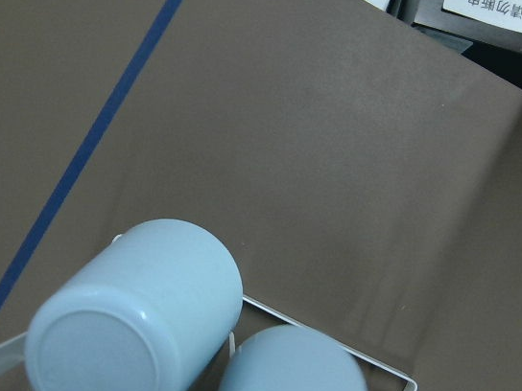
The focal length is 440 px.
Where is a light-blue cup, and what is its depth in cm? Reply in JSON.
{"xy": [123, 337], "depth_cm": 14.9}
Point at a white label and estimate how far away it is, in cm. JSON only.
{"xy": [515, 13], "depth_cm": 35.3}
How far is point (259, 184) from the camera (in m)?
0.31
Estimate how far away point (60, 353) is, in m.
0.15
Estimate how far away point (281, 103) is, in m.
0.31
